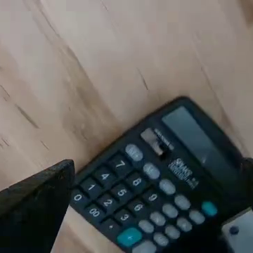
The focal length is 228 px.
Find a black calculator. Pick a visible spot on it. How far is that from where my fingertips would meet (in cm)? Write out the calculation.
Where the fingertips would meet: at (156, 166), depth ≈ 10.9 cm
Black calculator: at (169, 190), depth ≈ 21.1 cm
Forward = object depth − fingertip depth = 21.1 − 10.9 = 10.2 cm
Right of the fingertips ≈ 2.2 cm
Down from the fingertips ≈ 4.0 cm
Total distance = √(forward² + right² + down²) = √(10.2² + 2.2² + 4.0²) = 11.2 cm
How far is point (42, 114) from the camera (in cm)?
20.0
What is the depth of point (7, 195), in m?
0.068
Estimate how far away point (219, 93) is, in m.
0.210
